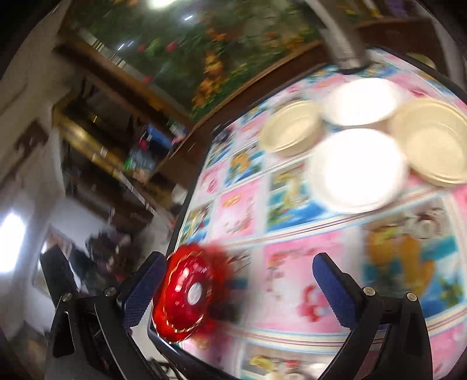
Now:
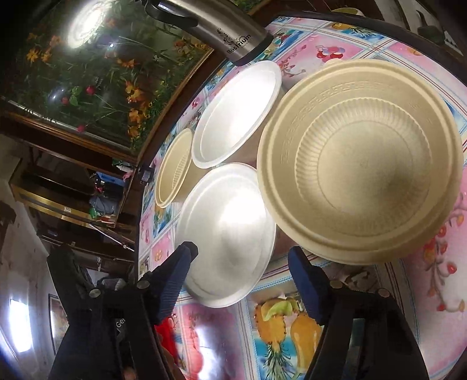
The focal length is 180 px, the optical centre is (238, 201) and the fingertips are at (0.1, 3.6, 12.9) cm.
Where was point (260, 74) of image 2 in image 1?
[383, 84]
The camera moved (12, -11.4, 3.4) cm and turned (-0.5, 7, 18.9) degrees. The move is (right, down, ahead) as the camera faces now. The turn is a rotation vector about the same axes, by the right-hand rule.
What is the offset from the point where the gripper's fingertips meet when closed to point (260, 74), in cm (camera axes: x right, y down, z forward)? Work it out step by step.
Match in image 1: (383, 84)
Lens distortion: too large to triangulate
Depth ≈ 17.9 cm
Right of the camera ≈ 2.7 cm
Down from the camera ≈ -15.4 cm
From the fingertips = (right, down, depth) − fingertips = (2.7, -15.4, 17.9) − (0.1, 3.6, 12.9) = (2.6, -19.0, 5.0) cm
Between the fingers? no
